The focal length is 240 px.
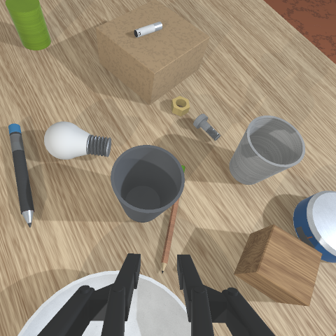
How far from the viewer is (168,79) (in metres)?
0.355

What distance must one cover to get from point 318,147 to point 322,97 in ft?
0.390

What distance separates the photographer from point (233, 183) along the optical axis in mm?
330

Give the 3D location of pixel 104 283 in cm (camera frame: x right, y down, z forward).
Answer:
(-6.2, 11.2, 22.6)

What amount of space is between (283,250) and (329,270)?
0.108m

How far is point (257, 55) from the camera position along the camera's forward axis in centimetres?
46.4

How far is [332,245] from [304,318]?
0.087 metres

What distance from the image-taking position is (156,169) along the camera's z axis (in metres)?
0.267

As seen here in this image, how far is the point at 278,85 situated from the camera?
17.11 inches

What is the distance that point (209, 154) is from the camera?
1.130 ft

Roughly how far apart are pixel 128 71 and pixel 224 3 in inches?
13.32

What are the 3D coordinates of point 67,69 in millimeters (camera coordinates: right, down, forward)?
(-162, -158, 372)

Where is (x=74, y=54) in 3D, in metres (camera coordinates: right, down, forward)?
(-0.157, -0.189, 0.389)

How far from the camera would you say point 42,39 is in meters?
0.370

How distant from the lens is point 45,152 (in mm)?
304

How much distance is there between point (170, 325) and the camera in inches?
9.02

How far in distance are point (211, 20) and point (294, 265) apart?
1.565ft
